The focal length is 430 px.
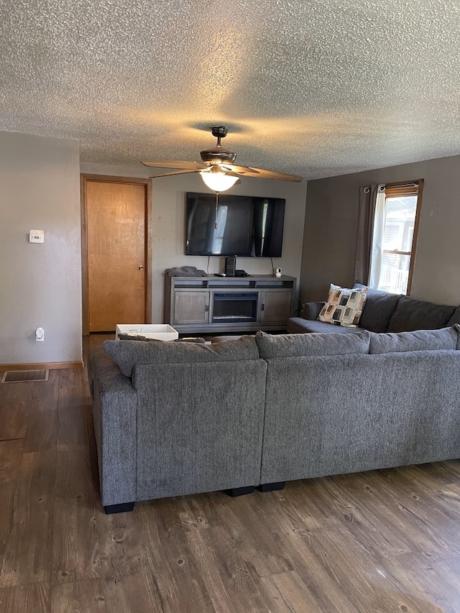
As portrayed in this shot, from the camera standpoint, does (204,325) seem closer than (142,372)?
No

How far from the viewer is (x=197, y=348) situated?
92.4 inches

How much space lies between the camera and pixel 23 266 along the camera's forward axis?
162 inches

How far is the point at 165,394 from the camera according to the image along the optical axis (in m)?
2.23

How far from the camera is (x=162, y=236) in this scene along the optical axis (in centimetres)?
603

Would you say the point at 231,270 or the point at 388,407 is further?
the point at 231,270

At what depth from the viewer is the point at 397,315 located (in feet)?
14.1

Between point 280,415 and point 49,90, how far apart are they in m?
2.34

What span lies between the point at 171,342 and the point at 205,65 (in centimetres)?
141

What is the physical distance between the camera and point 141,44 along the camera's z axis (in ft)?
6.24

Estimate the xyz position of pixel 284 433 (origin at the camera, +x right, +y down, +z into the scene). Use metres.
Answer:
(0.31, 0.72, 2.46)

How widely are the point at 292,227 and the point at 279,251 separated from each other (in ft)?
1.46

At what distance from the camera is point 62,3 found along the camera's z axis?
5.14 feet

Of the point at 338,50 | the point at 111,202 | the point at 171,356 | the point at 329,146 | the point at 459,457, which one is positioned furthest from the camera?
the point at 111,202

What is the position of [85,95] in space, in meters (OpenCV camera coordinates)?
(-0.88, -1.29, 2.66)

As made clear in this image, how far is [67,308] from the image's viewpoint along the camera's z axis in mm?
4316

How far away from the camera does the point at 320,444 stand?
253cm

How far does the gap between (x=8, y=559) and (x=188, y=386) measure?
3.56 ft

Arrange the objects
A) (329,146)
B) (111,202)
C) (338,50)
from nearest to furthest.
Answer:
(338,50)
(329,146)
(111,202)

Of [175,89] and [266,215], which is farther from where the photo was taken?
[266,215]

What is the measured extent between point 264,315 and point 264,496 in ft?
12.8

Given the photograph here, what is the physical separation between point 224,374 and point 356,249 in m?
3.54

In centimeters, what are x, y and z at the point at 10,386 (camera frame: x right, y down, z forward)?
(-195, 71, 385)
